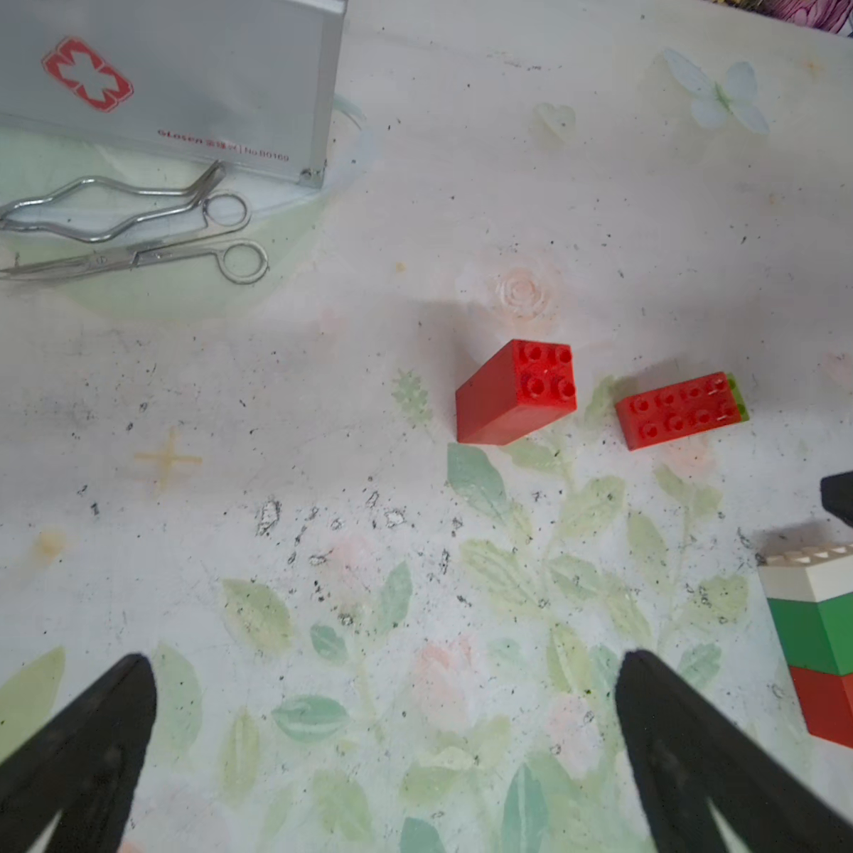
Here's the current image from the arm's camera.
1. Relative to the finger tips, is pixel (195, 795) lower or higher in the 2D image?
lower
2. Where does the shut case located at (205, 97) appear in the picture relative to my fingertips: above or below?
above
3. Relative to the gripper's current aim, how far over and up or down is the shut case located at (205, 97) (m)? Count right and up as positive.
-0.099, 0.113
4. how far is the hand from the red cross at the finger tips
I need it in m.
0.301
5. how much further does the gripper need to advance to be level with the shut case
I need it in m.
0.235
